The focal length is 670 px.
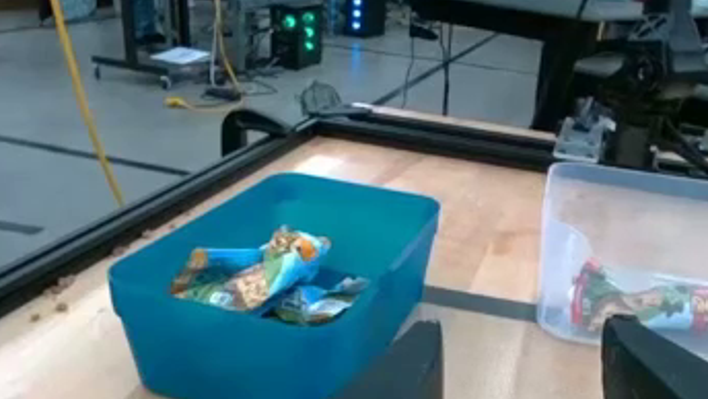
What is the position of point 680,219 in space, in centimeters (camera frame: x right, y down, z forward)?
(25.4, 1.5, 48.9)

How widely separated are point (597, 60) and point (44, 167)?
2.559 m

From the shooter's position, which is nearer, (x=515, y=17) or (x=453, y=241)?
(x=453, y=241)

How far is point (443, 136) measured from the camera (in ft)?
2.555

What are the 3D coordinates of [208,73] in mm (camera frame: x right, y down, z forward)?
(-835, -745, 4142)

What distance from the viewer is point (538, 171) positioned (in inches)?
28.33

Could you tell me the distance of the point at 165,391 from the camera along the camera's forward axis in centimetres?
35.6

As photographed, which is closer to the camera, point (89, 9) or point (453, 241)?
point (453, 241)

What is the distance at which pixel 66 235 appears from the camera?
495 millimetres

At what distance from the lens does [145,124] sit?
3562 millimetres

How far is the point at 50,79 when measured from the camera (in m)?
4.301

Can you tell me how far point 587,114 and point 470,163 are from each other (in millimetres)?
207

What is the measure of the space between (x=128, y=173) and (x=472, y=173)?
8.123ft

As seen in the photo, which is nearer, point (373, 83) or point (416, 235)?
point (416, 235)

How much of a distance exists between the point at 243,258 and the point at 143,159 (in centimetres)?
282.4

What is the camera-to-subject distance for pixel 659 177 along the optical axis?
47.7cm

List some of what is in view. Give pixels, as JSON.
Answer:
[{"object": "blue bin", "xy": [276, 309]}, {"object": "clear tub", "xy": [667, 223]}]

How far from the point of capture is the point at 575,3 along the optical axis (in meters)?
1.142
